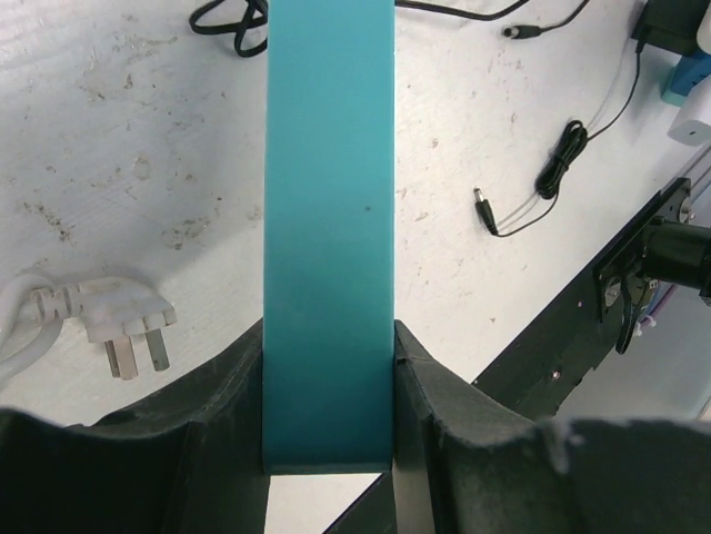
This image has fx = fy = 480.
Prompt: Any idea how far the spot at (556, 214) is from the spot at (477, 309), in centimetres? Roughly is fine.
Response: 11

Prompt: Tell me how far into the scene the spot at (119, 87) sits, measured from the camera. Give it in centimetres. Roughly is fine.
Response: 18

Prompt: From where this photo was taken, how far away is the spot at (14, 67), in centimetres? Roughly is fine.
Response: 16

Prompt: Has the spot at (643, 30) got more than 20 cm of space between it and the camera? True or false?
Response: true

